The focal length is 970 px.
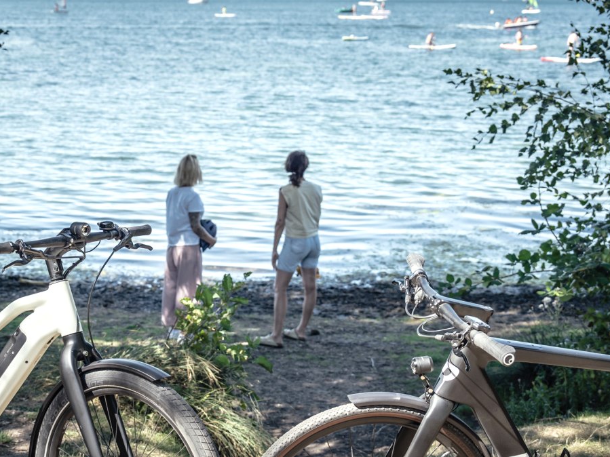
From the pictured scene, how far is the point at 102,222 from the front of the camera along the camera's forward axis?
3399mm

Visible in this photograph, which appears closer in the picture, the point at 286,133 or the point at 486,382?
the point at 486,382

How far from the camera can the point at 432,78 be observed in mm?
47559

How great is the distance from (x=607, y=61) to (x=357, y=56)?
56680 mm

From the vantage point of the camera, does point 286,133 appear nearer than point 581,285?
No

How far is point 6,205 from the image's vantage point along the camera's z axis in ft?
54.5

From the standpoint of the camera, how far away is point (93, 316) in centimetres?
911

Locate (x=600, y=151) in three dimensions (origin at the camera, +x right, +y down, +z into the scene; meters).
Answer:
(1.69, -0.45, 5.84)

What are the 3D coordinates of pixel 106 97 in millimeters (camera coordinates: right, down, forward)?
(-7661, -5072, 37171)

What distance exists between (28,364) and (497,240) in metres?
12.0

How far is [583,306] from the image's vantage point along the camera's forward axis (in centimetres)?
996

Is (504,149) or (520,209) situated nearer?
(520,209)

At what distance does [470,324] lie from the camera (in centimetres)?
278

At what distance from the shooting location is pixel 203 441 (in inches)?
120

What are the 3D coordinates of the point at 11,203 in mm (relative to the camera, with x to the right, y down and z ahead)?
(-5175, -438, 16757)

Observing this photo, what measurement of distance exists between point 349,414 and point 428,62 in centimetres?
5647

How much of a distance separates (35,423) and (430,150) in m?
22.2

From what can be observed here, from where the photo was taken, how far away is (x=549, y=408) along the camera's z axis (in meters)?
6.17

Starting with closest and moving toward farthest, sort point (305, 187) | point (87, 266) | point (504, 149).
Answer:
point (305, 187) < point (87, 266) < point (504, 149)

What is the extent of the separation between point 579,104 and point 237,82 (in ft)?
127

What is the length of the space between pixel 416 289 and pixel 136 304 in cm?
756

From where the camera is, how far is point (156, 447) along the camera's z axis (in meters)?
3.71

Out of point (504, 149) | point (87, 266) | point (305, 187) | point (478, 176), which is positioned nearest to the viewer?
point (305, 187)
